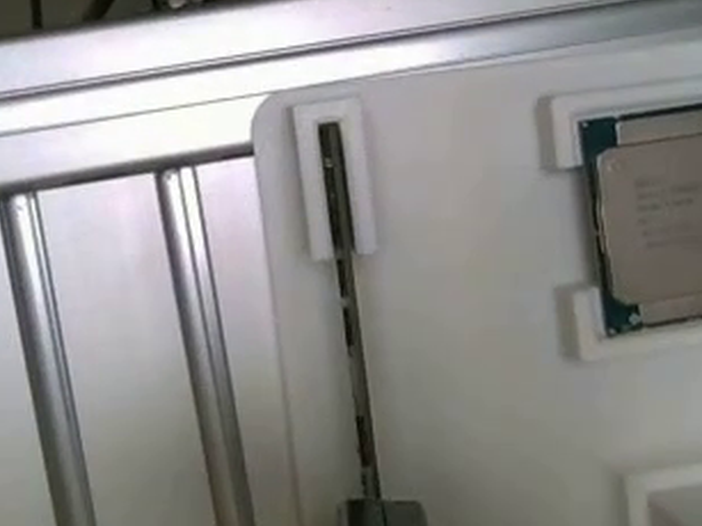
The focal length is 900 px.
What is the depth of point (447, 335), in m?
0.222
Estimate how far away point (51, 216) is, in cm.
22.3
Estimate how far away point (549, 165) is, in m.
0.218
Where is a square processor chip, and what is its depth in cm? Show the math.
Pixel: (675, 174)
Edges: (666, 110), (697, 318)
Apparent size = √((697 - 666)² + (318 - 110)²) = 210 px
True size ≈ 5.0 cm
Depth = focal length × true size / apparent size = 900 × 5.0 / 210 = 21.4 cm
